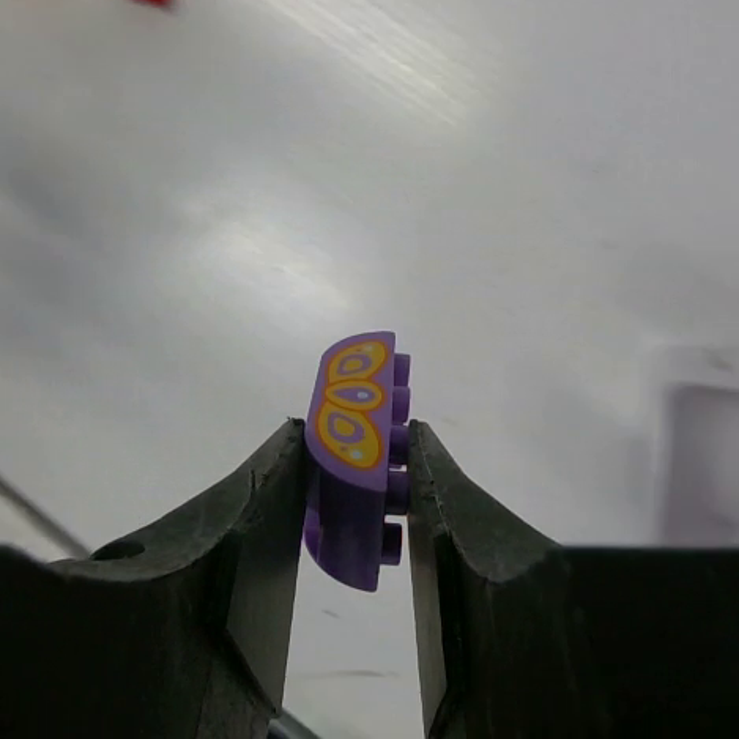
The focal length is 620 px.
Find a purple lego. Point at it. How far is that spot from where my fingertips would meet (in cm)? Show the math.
Where the fingertips would meet: at (355, 434), depth ≈ 14.9 cm
Purple lego: at (356, 432), depth ≈ 13.5 cm
Forward = object depth - fingertip depth = 13.5 - 14.9 = -1.4 cm
Right of the fingertips ≈ 0.1 cm
Down from the fingertips ≈ -0.2 cm
Distance = sqrt(forward^2 + right^2 + down^2) = sqrt((-1.4)^2 + 0.1^2 + (-0.2)^2) = 1.4 cm
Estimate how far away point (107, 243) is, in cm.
39.7
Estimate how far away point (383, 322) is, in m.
0.347
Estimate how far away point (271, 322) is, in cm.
37.0
